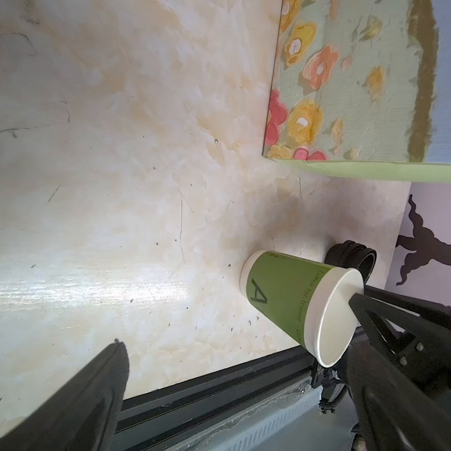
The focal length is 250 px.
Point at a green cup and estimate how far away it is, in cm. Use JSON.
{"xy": [300, 292], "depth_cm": 22.9}
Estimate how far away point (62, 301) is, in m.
0.176
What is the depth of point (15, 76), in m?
0.141
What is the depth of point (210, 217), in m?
0.250
